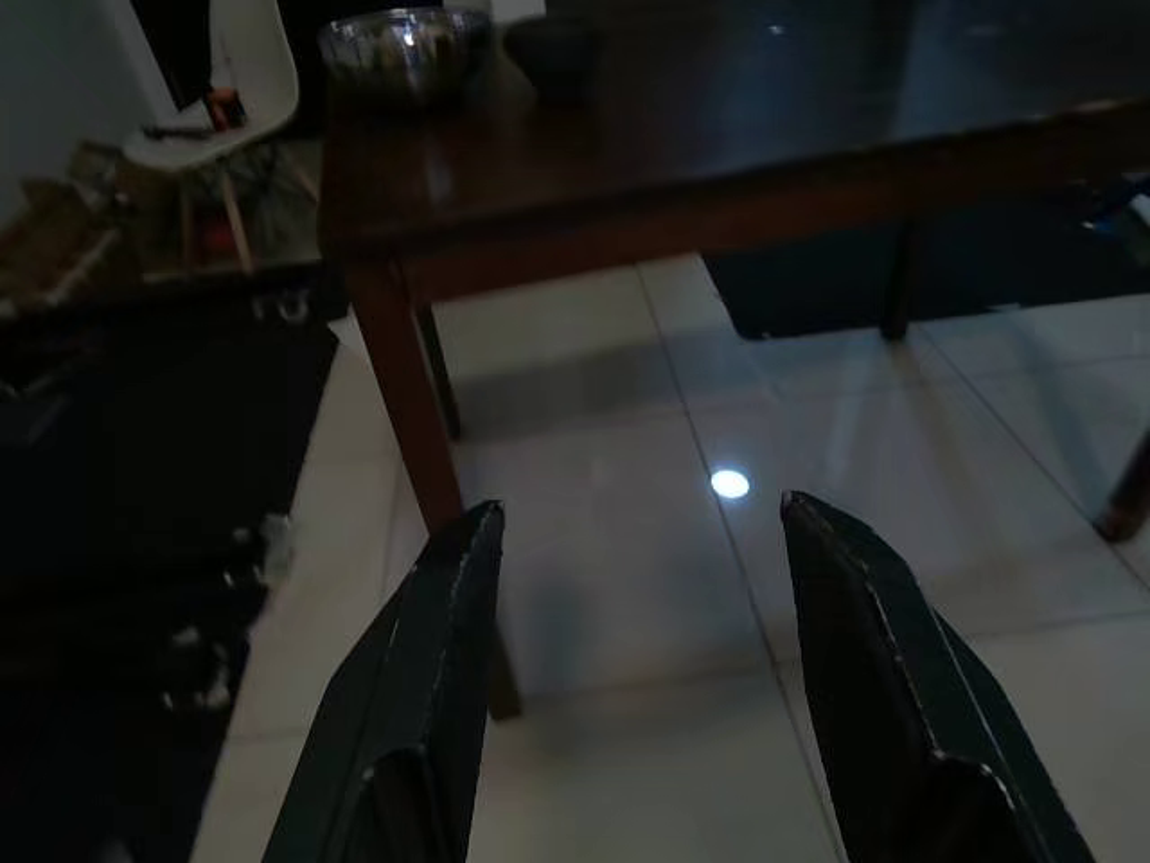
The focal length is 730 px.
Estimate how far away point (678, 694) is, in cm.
88.5
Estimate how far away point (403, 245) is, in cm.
49.0
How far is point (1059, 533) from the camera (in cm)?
104.1
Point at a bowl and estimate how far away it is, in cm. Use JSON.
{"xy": [424, 67], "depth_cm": 64.9}
